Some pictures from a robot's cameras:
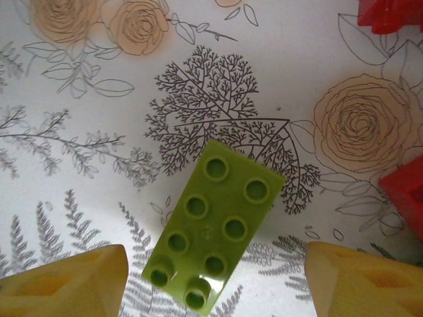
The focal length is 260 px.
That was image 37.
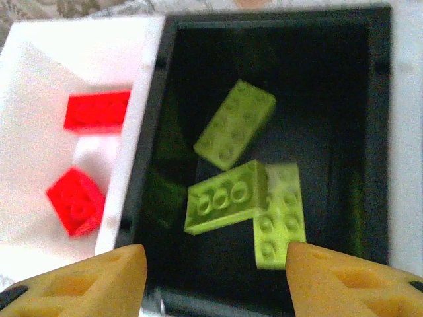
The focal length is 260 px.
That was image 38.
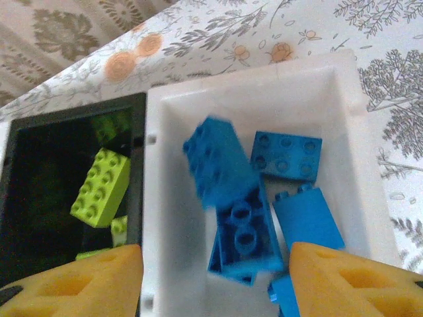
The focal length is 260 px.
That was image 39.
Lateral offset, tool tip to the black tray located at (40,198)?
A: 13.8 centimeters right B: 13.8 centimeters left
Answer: B
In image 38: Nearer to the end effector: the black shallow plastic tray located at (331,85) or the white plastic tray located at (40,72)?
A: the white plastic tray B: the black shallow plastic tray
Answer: B
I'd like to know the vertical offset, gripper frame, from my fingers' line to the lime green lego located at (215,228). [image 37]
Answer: 0.7 centimeters up.
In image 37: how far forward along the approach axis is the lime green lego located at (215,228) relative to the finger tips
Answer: 0.7 centimeters.
